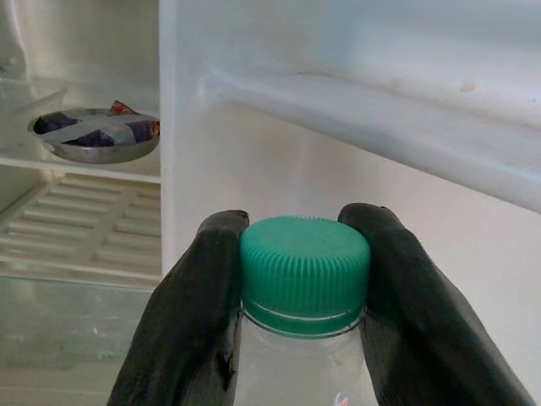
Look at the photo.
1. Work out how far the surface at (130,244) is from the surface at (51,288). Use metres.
Around 0.130 metres.
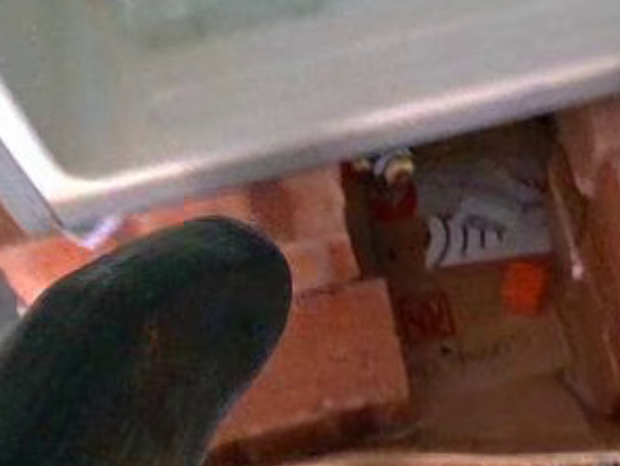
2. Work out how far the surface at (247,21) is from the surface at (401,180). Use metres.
Around 0.282 metres.
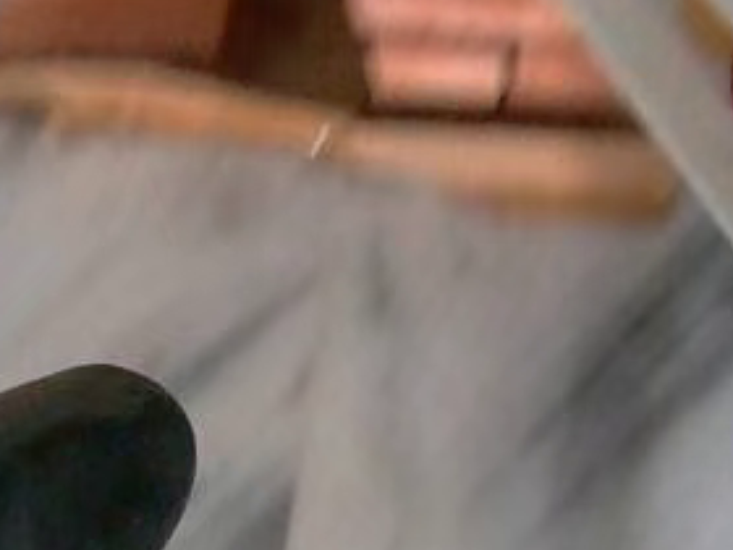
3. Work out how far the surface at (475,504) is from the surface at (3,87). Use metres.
Around 0.514 metres.
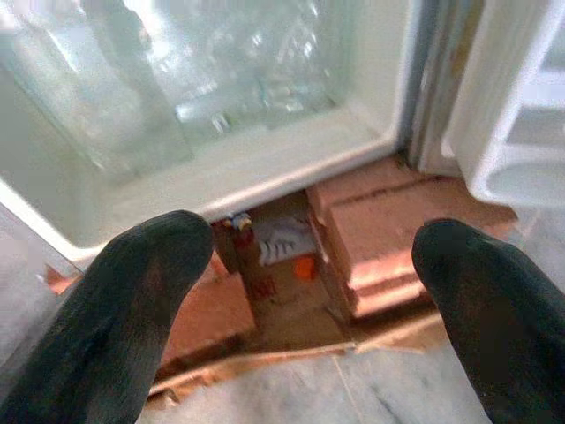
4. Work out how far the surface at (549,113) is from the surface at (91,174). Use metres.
Around 0.473 metres.
